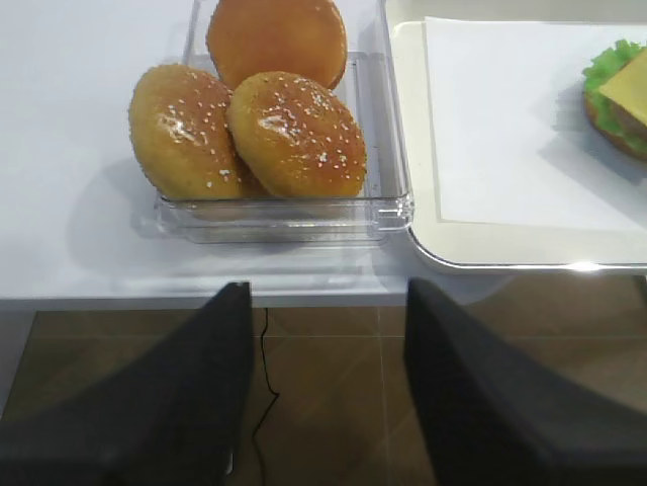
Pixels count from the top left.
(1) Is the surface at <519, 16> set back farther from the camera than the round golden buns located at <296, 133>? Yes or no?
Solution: Yes
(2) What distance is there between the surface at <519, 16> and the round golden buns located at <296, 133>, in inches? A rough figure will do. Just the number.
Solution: 10
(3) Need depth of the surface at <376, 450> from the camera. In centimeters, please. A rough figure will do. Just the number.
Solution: 100
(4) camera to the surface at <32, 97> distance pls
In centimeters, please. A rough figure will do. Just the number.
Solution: 37
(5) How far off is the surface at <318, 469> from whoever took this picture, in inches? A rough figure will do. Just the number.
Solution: 39
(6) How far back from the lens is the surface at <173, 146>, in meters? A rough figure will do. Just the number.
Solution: 0.25
